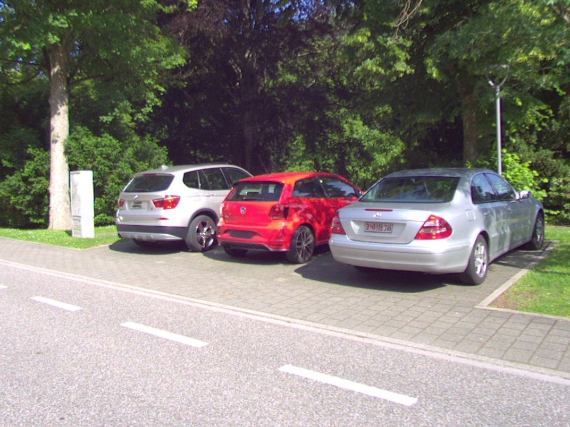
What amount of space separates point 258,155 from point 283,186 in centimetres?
2469

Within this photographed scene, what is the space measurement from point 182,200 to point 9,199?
35.8ft

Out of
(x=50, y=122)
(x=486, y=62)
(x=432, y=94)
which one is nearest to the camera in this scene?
(x=486, y=62)

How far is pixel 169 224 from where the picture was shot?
9622 mm

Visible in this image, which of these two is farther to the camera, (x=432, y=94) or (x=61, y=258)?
(x=432, y=94)

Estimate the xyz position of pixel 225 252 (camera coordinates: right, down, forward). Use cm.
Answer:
(-109, 66, 951)

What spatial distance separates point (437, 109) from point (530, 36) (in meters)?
9.87

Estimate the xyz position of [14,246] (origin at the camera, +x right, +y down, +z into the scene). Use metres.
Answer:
(-6.64, 0.78, 12.66)

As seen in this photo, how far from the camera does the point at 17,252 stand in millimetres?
11517

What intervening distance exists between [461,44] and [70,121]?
51.9ft

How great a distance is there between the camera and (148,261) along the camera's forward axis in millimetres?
9679

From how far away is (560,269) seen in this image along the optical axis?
304 inches

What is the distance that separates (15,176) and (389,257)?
52.8 ft

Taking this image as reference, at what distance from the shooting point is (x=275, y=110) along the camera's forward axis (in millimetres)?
29863

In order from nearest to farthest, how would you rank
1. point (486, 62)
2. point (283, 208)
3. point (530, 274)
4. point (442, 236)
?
point (442, 236) → point (530, 274) → point (283, 208) → point (486, 62)

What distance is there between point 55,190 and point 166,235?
9063mm

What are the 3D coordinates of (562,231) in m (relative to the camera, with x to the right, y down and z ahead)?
(5.14, 0.32, 10.30)

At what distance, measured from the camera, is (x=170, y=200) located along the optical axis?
9.75 metres

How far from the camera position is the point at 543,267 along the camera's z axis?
7.83 m

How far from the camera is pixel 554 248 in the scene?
29.8 feet

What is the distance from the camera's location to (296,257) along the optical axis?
8.50 m

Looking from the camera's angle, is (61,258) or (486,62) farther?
(486,62)

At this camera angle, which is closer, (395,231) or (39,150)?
(395,231)
